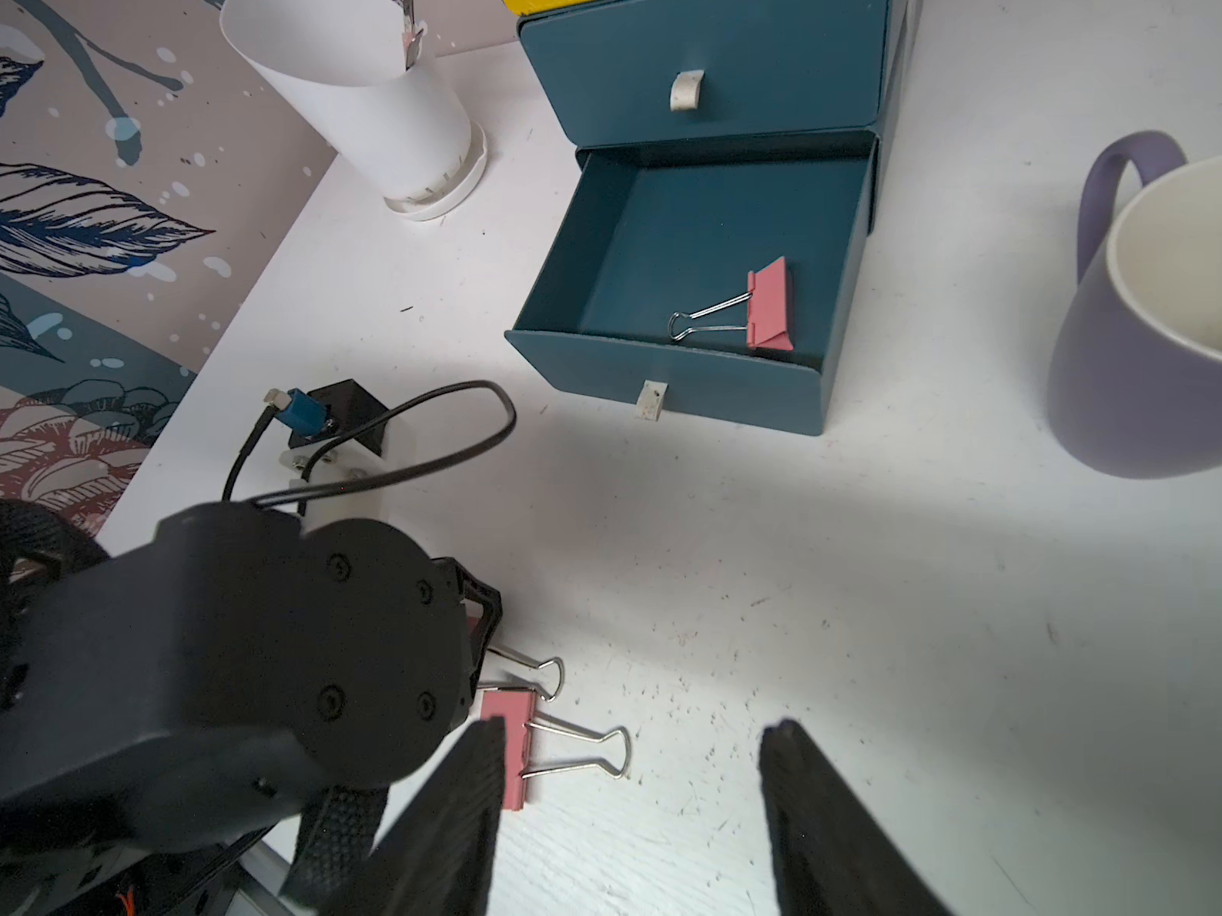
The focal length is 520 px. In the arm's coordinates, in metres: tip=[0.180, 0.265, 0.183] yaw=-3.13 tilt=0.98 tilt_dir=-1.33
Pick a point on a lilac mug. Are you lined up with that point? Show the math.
Lilac mug: pixel (1207, 359)
Spot straight below the gripper: (752, 742)
Gap right in the image ≈ 0.157 m
Gap up in the image ≈ 0.095 m
Image right, in the arm's axes = (cos(yaw), sin(yaw)) = (cos(-3.13), sin(-3.13)) = (-1.000, -0.012)
Image up, in the arm's axes = (-sin(yaw), cos(yaw)) = (0.012, -1.000)
Move = gap right × image right + gap up × image up = 0.157 × (-1.000, -0.012) + 0.095 × (0.012, -1.000) = (-0.156, -0.097) m
New position = tip + move = (0.180, 0.265) + (-0.156, -0.097) = (0.024, 0.168) m
Distance to move = √((-0.156)² + (-0.097)²) = 0.184 m
Lined up (within 0.02 m)? 0.184 ≥ 0.02, so no
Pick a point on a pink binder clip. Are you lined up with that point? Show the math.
Pink binder clip: pixel (766, 295)
Spot straight below the gripper: (752, 742)
Gap right in the image ≈ 0.035 m
Gap up in the image ≈ 0.227 m
Image right, in the arm's axes = (cos(yaw), sin(yaw)) = (cos(-3.13), sin(-3.13)) = (-1.000, -0.012)
Image up, in the arm's axes = (-sin(yaw), cos(yaw)) = (0.012, -1.000)
Move = gap right × image right + gap up × image up = 0.035 × (-1.000, -0.012) + 0.227 × (0.012, -1.000) = (-0.032, -0.227) m
New position = tip + move = (0.180, 0.265) + (-0.032, -0.227) = (0.148, 0.038) m
Distance to move = √((-0.032)² + (-0.227)²) = 0.229 m
Lined up (within 0.02 m)? 0.229 ≥ 0.02, so no
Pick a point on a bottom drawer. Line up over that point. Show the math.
Bottom drawer: pixel (668, 231)
Spot straight below the gripper: (752, 742)
Gap right in the image ≈ -0.027 m
Gap up in the image ≈ 0.313 m
Image right, in the arm's axes = (cos(yaw), sin(yaw)) = (cos(-3.13), sin(-3.13)) = (-1.000, -0.012)
Image up, in the arm's axes = (-sin(yaw), cos(yaw)) = (0.012, -1.000)
Move = gap right × image right + gap up × image up = -0.027 × (-1.000, -0.012) + 0.313 × (0.012, -1.000) = (0.031, -0.313) m
New position = tip + move = (0.180, 0.265) + (0.031, -0.313) = (0.211, -0.048) m
Distance to move = √(0.031² + (-0.313)²) = 0.315 m
Lined up before moving (within 0.02 m)? 0.315 ≥ 0.02, so no
